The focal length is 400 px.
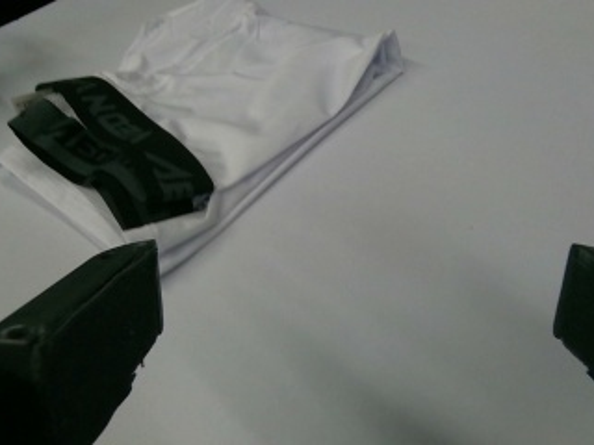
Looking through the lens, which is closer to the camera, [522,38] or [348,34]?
[522,38]

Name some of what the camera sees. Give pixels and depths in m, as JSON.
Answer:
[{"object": "waistband", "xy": [110, 147], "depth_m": 0.232}, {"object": "garment", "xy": [240, 84], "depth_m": 0.295}]

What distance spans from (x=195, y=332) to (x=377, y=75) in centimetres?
19.5

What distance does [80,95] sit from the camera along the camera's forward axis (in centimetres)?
26.0

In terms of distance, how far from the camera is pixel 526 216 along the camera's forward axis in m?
0.173

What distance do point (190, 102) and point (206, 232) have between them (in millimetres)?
129

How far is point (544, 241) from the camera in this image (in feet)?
0.536

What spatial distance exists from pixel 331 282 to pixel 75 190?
172 millimetres

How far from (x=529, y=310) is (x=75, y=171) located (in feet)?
0.779

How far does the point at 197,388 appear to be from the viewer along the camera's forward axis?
0.160 m

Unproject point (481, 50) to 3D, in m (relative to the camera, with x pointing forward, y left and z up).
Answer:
(0.254, -0.120, 0.111)

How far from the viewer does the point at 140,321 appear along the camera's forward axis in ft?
0.259

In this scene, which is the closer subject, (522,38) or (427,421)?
(427,421)

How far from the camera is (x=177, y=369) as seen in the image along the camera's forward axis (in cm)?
16.7

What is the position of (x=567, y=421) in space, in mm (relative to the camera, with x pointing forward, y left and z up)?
(124, -87, -64)

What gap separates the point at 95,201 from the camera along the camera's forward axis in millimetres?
237

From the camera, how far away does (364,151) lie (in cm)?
22.2

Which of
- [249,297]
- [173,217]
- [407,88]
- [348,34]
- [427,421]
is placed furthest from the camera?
[348,34]
